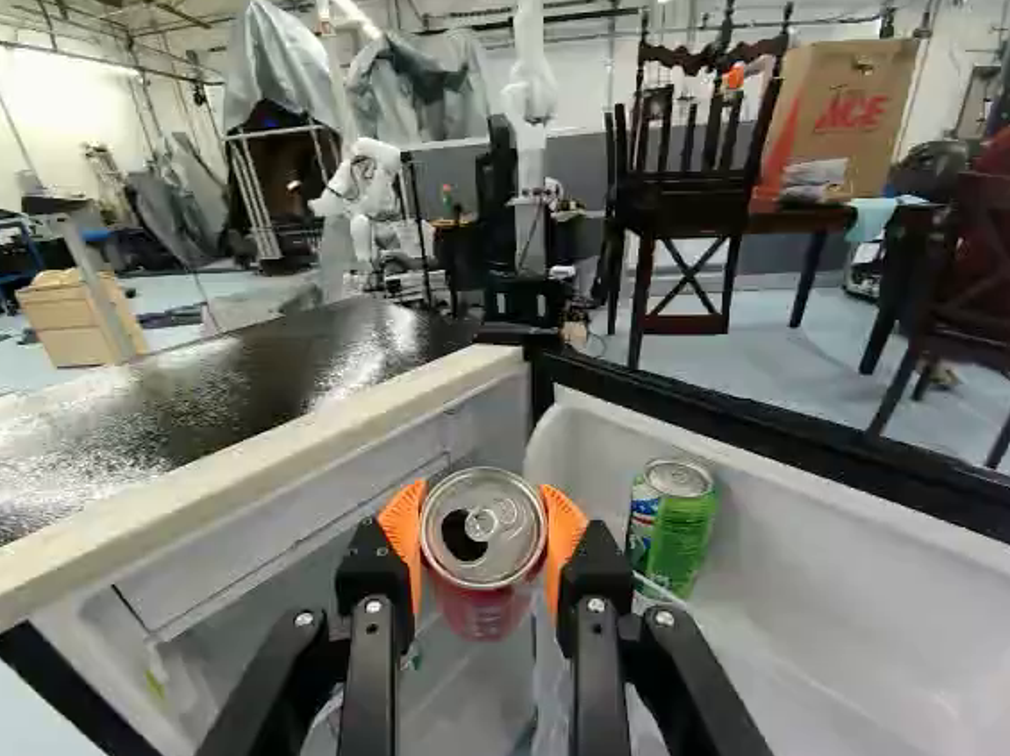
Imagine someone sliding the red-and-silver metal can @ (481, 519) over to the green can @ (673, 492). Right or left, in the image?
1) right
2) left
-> 1
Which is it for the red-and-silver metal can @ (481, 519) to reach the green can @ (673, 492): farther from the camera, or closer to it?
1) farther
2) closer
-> 1
